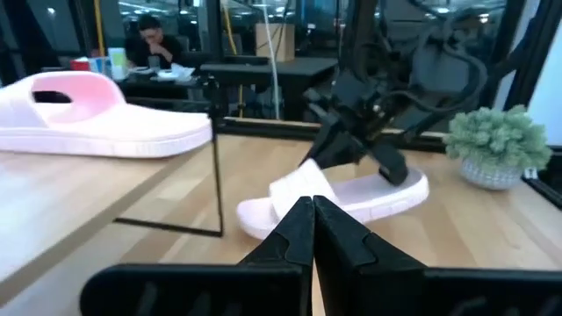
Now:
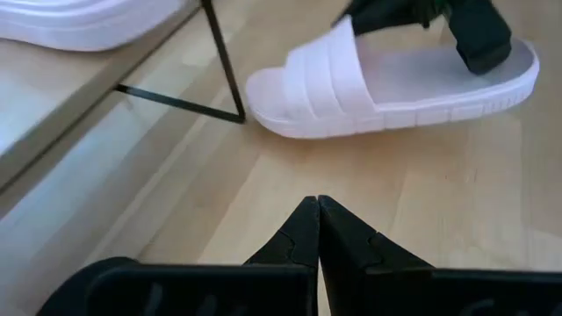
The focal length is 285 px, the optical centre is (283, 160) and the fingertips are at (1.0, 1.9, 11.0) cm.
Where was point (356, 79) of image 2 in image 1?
[327, 191]
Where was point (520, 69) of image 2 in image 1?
[417, 180]
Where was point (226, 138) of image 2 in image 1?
[209, 248]
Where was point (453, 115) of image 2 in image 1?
[392, 208]
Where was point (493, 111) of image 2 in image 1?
[412, 205]
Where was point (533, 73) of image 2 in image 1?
[425, 181]
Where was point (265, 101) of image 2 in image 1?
[252, 216]
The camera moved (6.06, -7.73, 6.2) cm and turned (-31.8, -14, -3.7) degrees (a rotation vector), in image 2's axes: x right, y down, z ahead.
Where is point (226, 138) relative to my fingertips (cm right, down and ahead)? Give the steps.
Match in image 1: (209, 248)
Lens distortion: small
Corrected for the turn = (209, 248) rotated by (31.8, 14, 3.7) degrees = (282, 82)
Shift in x = 282 - 226 = 56 px
Pixels from centre = 282 - 283 = -1 px
Depth = (focal length * move right - pixels from centre * move ahead) / shift = (285 * 6.06 - (-1) * 6.2) / 56 = (1727.1 - (-6.2)) / 56 = 1733.3 / 56 = 31.0 cm
Right of the camera = (x - centre x) * depth / focal length = (226 - 283) * 31.0 / 285 = -6.2 cm
Down from the camera = (y - centre y) * depth / focal length = (138 - 160) * 31.0 / 285 = -2.4 cm
Offset = (right, down, depth) - fingertips = (-6.2, -2.4, 31.0) - (1.0, 1.9, 11.0) = (-7.2, -4.3, 20.0) cm
Between the fingers? no
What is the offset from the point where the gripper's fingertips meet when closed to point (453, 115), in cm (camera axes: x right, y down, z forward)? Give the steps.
Match in image 1: (392, 208)
Lens distortion: small
Corrected for the turn = (392, 208) rotated by (31.8, 14, 3.7) degrees = (495, 49)
Shift in y = 49 - 115 = -66 px
Pixels from centre = 49 - 160 = -111 px
Depth = (focal length * move down - pixels from centre * move ahead) / shift = (285 * (-7.73) - (-111) * 6.2) / (-66) = (-2203.05 - (-688.2)) / (-66) = -1514.85 / (-66) = 23.0 cm
Right of the camera ≈ 13.9 cm
Down from the camera ≈ -3.7 cm
Offset = (right, down, depth) - fingertips = (13.9, -3.7, 23.0) - (1.0, 1.9, 11.0) = (12.9, -5.6, 12.0) cm
Between the fingers? no
